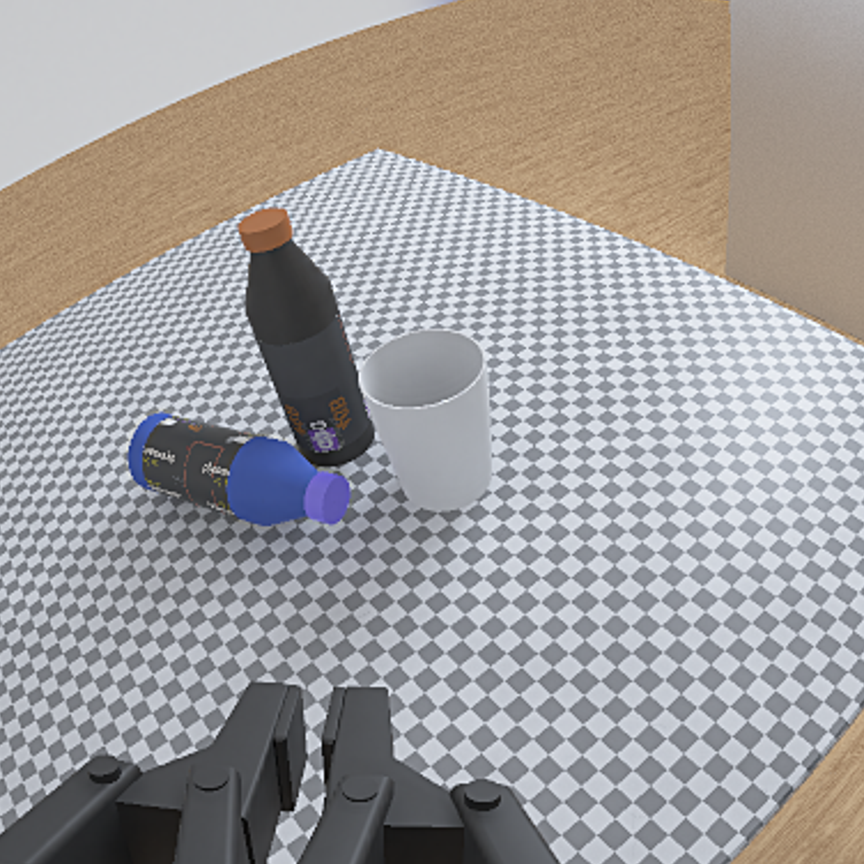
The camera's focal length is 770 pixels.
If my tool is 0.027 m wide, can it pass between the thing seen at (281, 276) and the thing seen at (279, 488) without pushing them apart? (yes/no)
no
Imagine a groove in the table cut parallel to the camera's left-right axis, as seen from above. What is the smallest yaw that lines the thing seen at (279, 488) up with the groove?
26 deg
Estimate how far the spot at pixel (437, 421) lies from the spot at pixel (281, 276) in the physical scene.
0.123 m
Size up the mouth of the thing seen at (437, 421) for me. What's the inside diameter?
0.070 m
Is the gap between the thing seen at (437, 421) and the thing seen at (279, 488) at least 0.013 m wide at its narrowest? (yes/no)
yes
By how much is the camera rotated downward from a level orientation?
42 deg
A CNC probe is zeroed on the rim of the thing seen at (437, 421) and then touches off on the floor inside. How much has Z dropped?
0.086 m
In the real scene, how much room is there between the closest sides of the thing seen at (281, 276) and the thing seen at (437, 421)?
0.028 m
